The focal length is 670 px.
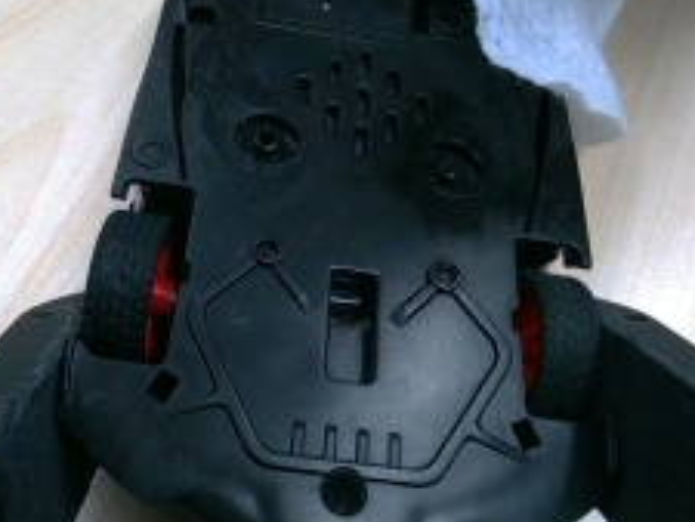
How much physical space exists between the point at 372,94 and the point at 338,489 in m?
0.051

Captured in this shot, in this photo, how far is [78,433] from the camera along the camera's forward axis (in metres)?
0.068

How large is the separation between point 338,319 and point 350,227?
0.011 metres

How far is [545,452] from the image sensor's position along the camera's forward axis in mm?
74

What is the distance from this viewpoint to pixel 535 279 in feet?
0.276

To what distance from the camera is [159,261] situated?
7.5 cm

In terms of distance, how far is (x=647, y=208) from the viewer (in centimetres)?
14.0

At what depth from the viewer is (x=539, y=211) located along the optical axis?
0.087m

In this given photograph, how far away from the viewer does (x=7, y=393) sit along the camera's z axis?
6.1cm

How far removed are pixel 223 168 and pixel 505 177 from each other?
0.036m

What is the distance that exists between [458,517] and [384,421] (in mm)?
12

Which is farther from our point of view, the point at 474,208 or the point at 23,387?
the point at 474,208

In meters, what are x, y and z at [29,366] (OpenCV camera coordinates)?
(-0.034, 0.011, 0.067)

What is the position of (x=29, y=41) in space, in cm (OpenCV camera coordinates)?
(-7.3, -5.1, 14.8)

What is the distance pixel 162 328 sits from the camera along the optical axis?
0.076 meters

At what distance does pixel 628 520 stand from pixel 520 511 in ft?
0.051

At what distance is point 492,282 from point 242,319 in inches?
1.17

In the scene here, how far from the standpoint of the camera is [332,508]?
0.224 ft

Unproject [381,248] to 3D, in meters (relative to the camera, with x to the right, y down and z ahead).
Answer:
(0.004, -0.001, 0.080)

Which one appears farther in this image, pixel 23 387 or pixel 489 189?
pixel 489 189
